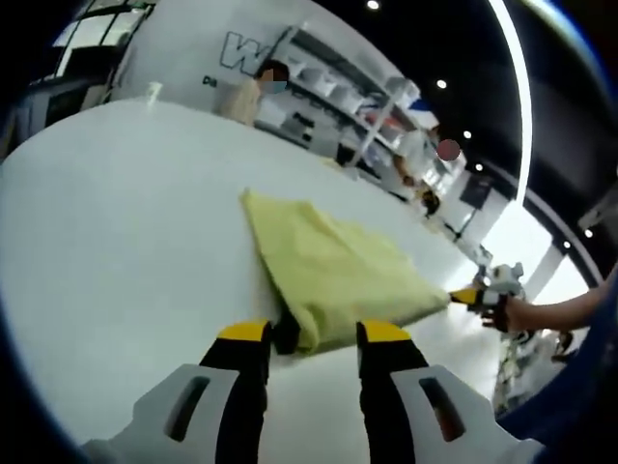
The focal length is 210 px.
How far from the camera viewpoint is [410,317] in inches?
9.31

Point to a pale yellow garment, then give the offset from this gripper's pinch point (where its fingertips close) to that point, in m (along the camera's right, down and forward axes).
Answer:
(333, 266), offset (0.025, -0.011, 0.113)

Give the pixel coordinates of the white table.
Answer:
[126, 222]

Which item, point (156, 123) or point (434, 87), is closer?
point (156, 123)

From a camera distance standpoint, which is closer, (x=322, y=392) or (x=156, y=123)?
(x=322, y=392)

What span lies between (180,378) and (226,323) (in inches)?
2.87

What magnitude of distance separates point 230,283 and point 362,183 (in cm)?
106.7

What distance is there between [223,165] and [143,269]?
0.27 metres

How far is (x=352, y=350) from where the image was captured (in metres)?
0.15

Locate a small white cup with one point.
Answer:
[153,90]

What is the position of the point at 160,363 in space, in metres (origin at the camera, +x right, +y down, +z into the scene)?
(-0.086, 0.074, 0.072)

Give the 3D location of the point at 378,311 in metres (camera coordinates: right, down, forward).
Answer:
(0.070, 0.087, 0.206)

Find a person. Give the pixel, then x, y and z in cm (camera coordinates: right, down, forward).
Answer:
(253,92), at (-39.9, -92.0, 108.6)

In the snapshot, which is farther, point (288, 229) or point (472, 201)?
point (472, 201)

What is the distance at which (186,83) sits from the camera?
155.1 cm

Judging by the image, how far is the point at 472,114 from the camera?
8.439ft

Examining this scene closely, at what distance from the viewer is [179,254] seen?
0.14 m

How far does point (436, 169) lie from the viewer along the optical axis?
3.70 m

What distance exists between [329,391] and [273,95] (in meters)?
2.81

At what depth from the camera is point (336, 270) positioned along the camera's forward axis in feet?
0.76

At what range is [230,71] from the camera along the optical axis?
173.0cm
